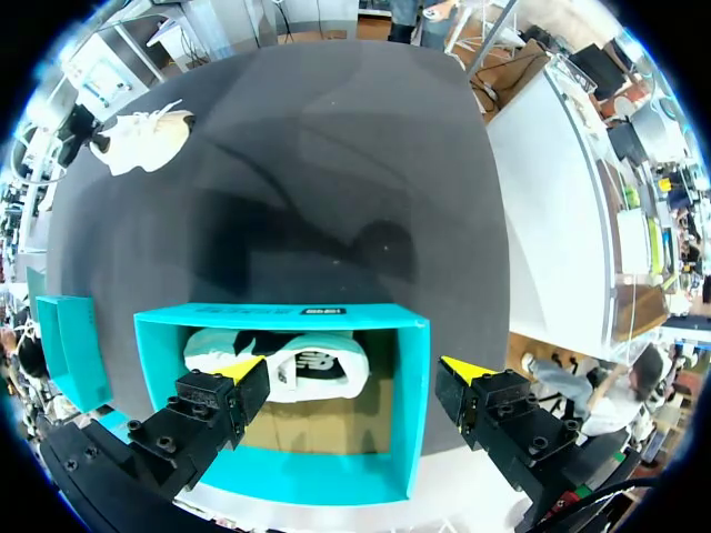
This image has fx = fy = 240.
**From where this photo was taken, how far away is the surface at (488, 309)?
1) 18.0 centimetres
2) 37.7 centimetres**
2

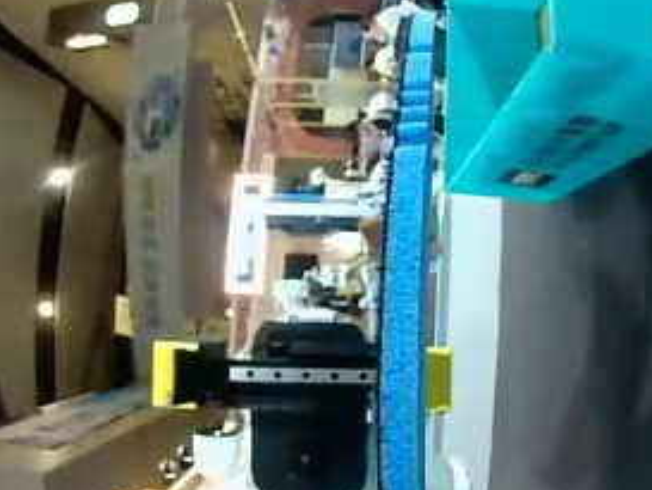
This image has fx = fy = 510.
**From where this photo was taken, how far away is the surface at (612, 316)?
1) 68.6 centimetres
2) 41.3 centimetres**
2

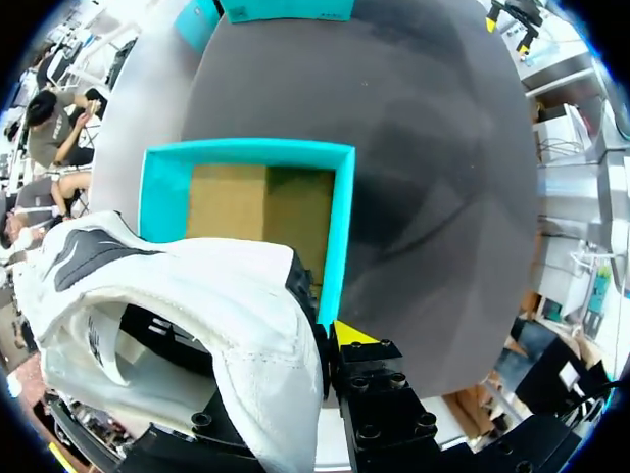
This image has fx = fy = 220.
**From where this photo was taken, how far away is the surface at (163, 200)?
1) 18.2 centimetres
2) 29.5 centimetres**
2

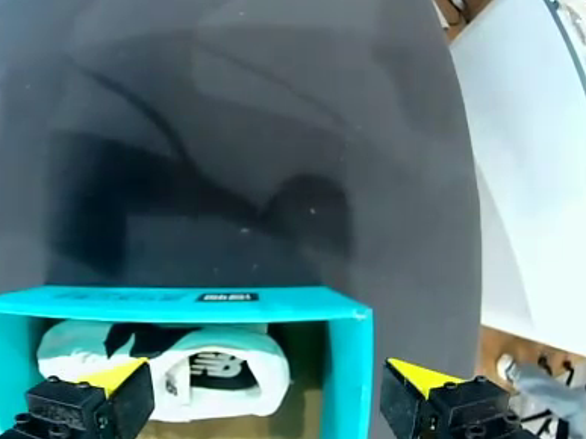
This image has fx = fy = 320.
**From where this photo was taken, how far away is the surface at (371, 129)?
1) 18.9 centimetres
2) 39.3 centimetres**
2

